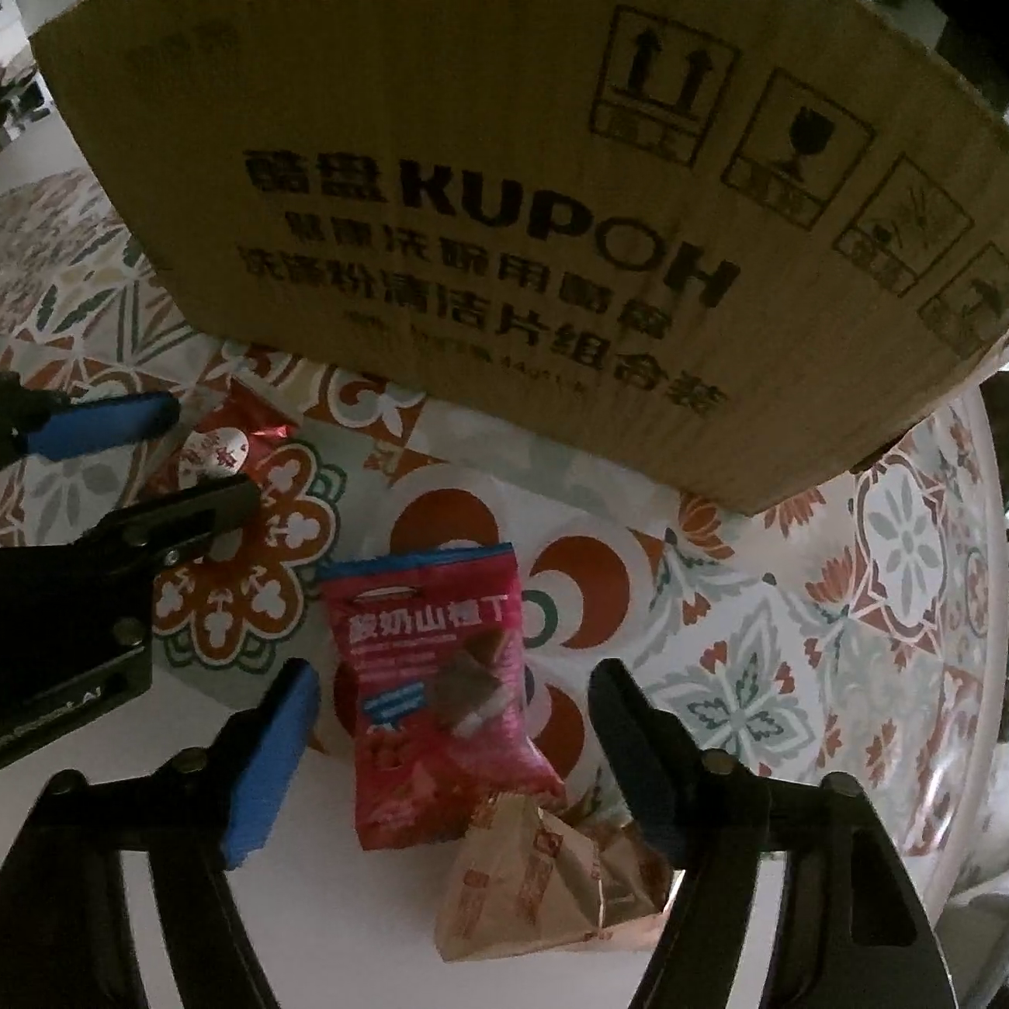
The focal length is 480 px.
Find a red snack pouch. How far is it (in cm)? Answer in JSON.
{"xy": [427, 629], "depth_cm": 12.4}
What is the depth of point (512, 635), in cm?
12.8
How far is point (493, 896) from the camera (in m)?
0.094
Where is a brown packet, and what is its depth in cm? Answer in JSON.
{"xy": [530, 884], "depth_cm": 9.0}
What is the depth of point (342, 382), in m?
0.161
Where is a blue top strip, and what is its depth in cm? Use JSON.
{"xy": [397, 562], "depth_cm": 13.8}
